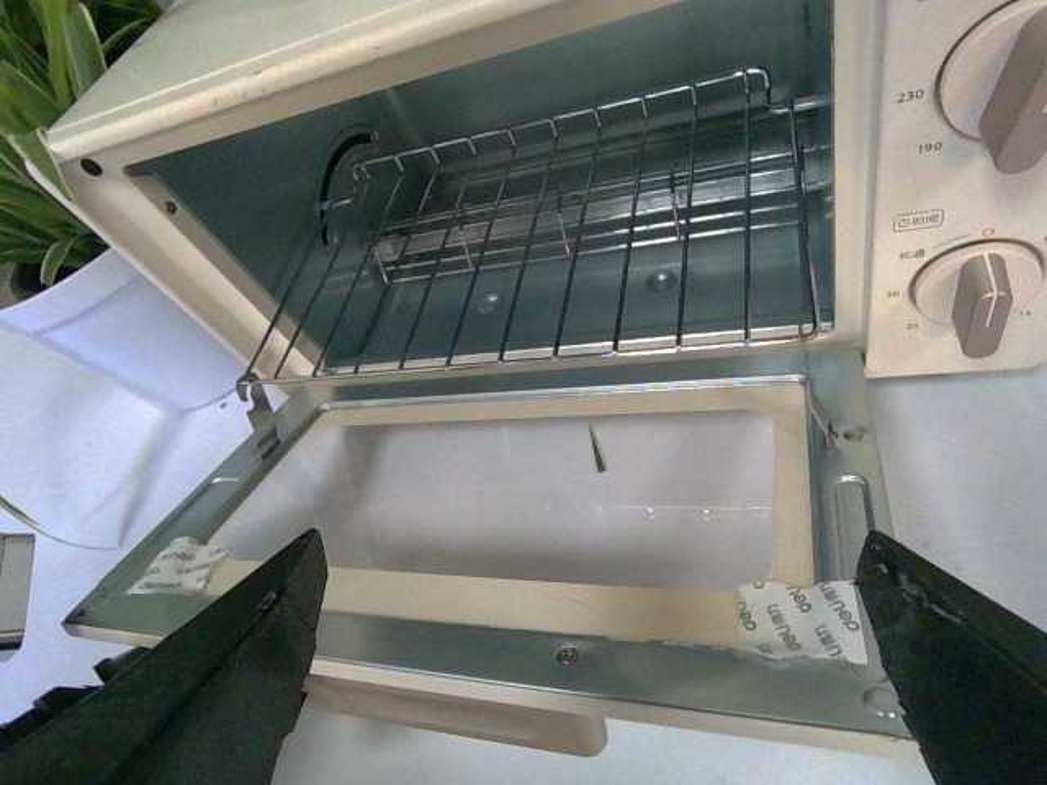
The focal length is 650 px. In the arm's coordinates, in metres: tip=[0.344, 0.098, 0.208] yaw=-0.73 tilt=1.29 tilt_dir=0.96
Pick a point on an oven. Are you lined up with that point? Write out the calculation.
Oven: pixel (583, 383)
Going straight down, the gripper lands at: (685, 705)
Gap right in the image ≈ -0.029 m
Gap up in the image ≈ 0.152 m
Image right, in the arm's axes = (cos(yaw), sin(yaw)) = (cos(-0.73), sin(-0.73)) = (0.745, -0.667)
Image up, in the arm's axes = (-sin(yaw), cos(yaw)) = (0.667, 0.745)
Move = gap right × image right + gap up × image up = -0.029 × (0.745, -0.667) + 0.152 × (0.667, 0.745) = (0.080, 0.133) m
New position = tip + move = (0.344, 0.098) + (0.080, 0.133) = (0.424, 0.231) m
Length of the move = √(0.080² + 0.133²) = 0.155 m
Lined up (within 0.02 m)? 0.155 ≥ 0.02, so no
